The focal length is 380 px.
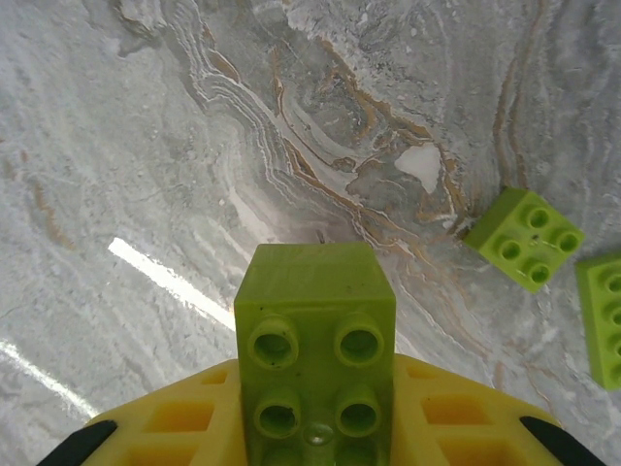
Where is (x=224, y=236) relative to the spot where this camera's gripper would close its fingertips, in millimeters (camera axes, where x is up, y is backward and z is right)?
(34, -79, -41)

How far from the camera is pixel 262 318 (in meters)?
0.072

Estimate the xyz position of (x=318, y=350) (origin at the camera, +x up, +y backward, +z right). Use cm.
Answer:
(-2.3, -7.4, 0.1)

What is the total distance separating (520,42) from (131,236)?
0.187 metres

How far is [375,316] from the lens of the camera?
0.239 ft

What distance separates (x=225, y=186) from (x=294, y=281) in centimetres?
9.8

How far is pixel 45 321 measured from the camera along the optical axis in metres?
0.181

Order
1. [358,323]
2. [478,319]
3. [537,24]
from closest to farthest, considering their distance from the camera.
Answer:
[358,323], [537,24], [478,319]

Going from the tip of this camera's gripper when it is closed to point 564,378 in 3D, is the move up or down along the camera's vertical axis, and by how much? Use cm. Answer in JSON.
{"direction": "down", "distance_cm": 3.7}

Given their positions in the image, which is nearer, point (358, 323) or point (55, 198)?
point (358, 323)

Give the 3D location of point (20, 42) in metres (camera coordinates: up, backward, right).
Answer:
(0.079, -0.155, -0.120)

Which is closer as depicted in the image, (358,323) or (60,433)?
(358,323)

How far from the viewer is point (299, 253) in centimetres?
9.6

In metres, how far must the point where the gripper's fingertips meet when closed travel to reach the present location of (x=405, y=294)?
0.095

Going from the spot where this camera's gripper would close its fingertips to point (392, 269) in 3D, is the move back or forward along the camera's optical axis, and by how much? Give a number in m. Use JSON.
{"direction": "forward", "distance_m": 0.082}

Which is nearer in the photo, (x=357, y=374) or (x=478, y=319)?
(x=357, y=374)

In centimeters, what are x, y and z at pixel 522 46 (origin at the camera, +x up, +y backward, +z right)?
(7.7, -15.5, 8.7)

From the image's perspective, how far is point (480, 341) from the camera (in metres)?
0.182

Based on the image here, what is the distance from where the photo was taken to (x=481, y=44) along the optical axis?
0.155 metres

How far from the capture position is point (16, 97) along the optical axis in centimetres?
15.9

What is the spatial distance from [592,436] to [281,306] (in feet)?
0.699

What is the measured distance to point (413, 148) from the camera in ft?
0.537

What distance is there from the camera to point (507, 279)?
0.577ft

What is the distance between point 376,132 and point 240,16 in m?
0.073

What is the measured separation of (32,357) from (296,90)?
18.0 centimetres

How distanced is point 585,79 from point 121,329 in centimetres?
23.6

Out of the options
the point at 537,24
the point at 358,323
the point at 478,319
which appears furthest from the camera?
the point at 478,319
